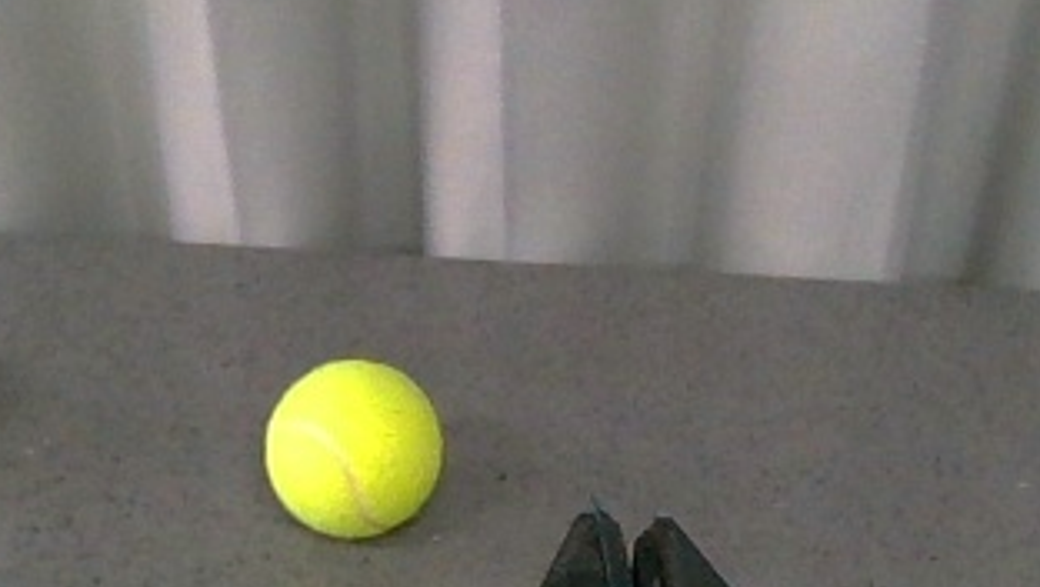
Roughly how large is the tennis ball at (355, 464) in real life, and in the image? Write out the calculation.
True span ≈ 6.7 cm
Opposite edges: (355, 361), (355, 538)
Apparent span = 538 - 361 = 177 px
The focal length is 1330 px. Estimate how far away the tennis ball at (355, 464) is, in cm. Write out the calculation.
Distance from the camera = focal length · true span / apparent span = 1330 · 6.7 / 177 = 50.3 cm
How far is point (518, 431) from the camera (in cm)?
58.6
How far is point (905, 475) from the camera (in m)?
0.564
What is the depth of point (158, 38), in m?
0.667
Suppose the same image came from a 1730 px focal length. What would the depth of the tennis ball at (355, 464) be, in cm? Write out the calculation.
Distance from the camera = focal length · true span / apparent span = 1730 · 6.7 / 177 = 65.5 cm
